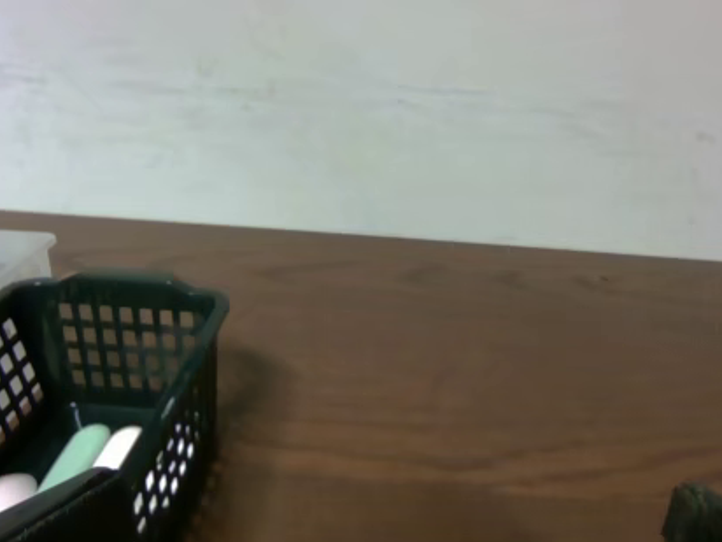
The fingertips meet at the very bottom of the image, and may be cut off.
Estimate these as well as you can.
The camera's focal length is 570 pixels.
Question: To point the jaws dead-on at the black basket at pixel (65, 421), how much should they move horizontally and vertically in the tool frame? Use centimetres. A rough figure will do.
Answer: 20 left and 13 down

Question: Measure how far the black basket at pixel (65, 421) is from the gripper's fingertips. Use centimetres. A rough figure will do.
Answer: 33

